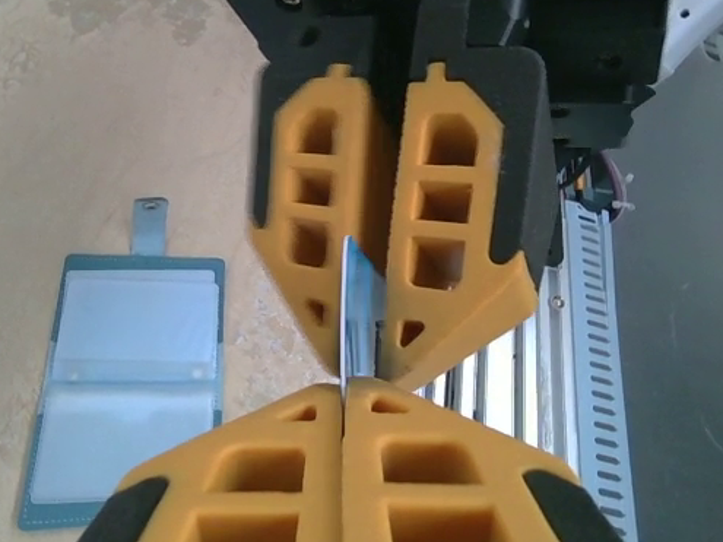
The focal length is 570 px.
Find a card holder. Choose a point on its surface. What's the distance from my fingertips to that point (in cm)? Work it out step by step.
Where the fingertips would meet: pixel (339, 404), depth ~ 9.4 cm
Card holder: pixel (123, 383), depth ~ 34.1 cm
Ahead = object depth - fingertip depth = 34.1 - 9.4 = 24.7 cm
Right of the fingertips ~ -12.8 cm
Down from the fingertips ~ 7.8 cm
Straight-line distance = sqrt(ahead**2 + right**2 + down**2) = sqrt(24.7**2 + (-12.8)**2 + 7.8**2) = 28.9 cm
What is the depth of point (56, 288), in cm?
36.6
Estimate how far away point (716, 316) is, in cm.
48.0
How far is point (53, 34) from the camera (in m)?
0.465
